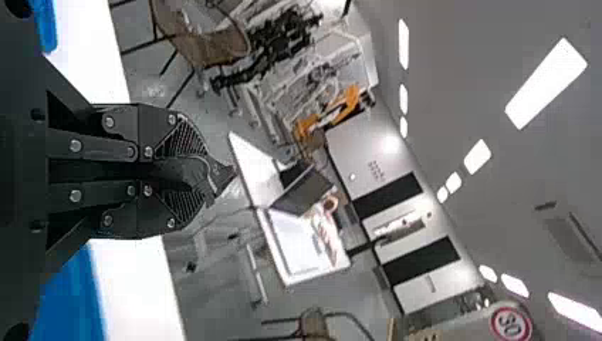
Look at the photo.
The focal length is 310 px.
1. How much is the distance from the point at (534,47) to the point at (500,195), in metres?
2.931 metres.
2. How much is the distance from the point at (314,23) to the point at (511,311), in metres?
4.248 metres.
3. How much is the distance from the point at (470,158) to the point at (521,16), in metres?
3.150 metres.
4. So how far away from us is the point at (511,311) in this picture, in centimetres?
390.4 centimetres.
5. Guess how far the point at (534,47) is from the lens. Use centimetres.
254.3 centimetres.
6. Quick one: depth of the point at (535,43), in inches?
98.5 inches.
